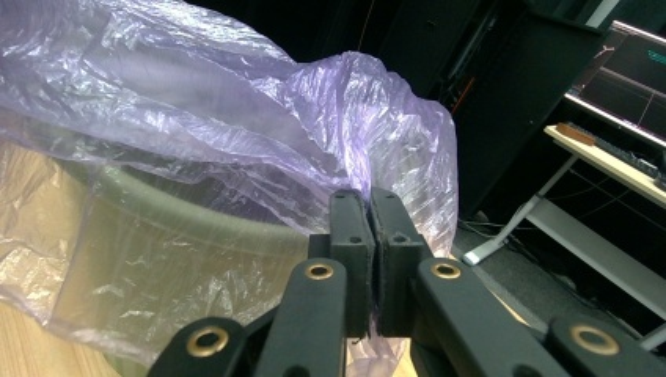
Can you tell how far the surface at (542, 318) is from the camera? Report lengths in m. 1.591 meters
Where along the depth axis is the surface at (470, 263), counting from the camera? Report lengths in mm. 1700 millimeters
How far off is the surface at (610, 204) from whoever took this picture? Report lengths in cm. 168.4 centimeters
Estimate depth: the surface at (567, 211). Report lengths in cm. 181.4 centimeters
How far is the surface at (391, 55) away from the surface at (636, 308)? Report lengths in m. 1.773 meters
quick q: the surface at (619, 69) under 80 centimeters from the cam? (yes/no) no
